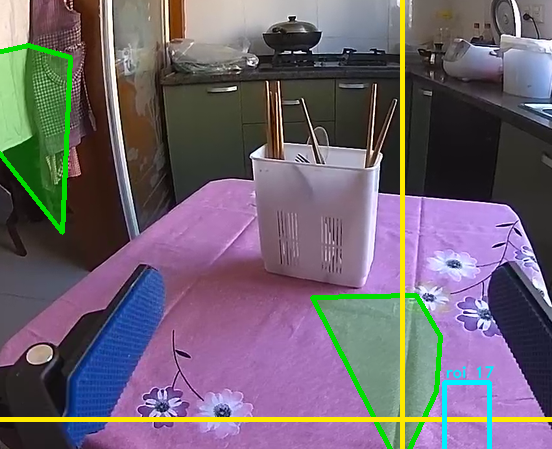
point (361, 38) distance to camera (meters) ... 2.25
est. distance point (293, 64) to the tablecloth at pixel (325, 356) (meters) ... 1.89
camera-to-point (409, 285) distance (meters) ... 0.48
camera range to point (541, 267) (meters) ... 0.90
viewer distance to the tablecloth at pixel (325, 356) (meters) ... 0.39
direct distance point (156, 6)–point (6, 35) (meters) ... 0.93
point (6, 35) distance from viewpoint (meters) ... 1.05
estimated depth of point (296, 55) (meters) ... 2.04
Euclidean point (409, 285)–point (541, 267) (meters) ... 0.69
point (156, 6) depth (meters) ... 1.77
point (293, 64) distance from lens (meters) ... 2.00
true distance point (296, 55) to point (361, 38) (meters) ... 0.53
